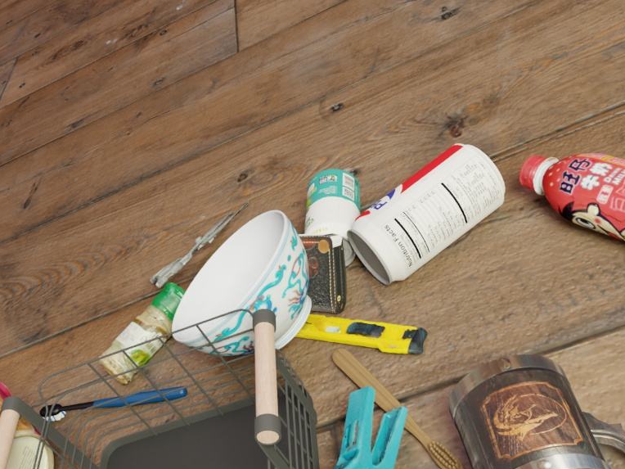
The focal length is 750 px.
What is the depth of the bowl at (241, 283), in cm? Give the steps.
Endpoints: (249, 220), (249, 353)
True size ≈ 11.8 cm
Apparent size = 353 − 220 = 133 px
Distance = focal length × true size / apparent size = 750 × 11.8 / 133 = 66.5 cm
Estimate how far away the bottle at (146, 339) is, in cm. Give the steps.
Endpoints: (184, 291), (110, 374)
True size ≈ 11.2 cm
Apparent size = √((184 − 110)² + (374 − 291)²) = 111 px
Distance = focal length × true size / apparent size = 750 × 11.2 / 111 = 75.7 cm
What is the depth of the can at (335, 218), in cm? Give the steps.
Endpoints: (351, 172), (344, 265)
True size ≈ 9.3 cm
Apparent size = √((351 − 344)² + (265 − 172)²) = 93 px
Distance = focal length × true size / apparent size = 750 × 9.3 / 93 = 75.0 cm
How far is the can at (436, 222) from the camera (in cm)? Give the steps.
Endpoints: (361, 262), (493, 163)
True size ≈ 14.9 cm
Apparent size = √((493 − 361)² + (262 − 163)²) = 165 px
Distance = focal length × true size / apparent size = 750 × 14.9 / 165 = 67.7 cm
